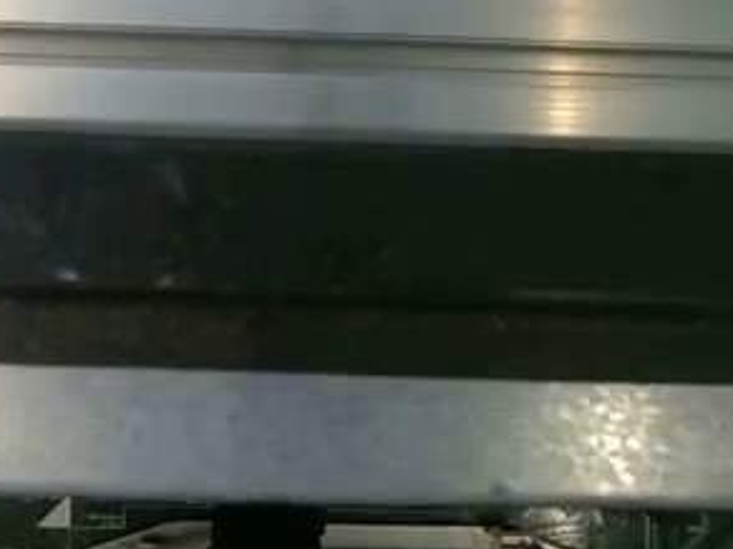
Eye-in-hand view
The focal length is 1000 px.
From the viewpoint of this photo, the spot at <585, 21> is 0.237 metres away.
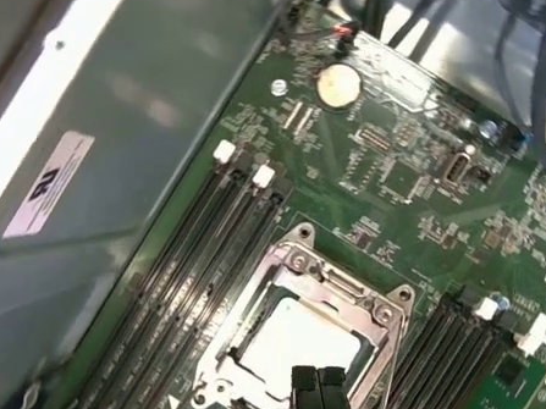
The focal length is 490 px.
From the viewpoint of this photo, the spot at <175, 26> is 0.133 metres away.
